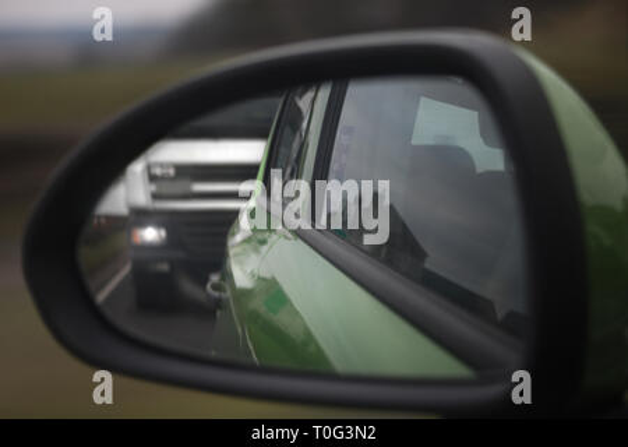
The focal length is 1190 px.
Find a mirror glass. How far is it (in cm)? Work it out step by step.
Location: (345, 193)
Opposite edges: (81, 243), (521, 226)
Size in the image = sqrt((521 - 81)^2 + (243 - 226)^2) = 440 px
Actual size ≈ 16.5 cm
Depth = focal length * actual size / size in the image = 1190 * 16.5 / 440 = 44.6 cm
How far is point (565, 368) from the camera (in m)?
0.308
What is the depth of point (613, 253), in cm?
32.3
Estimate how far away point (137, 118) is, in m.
0.370
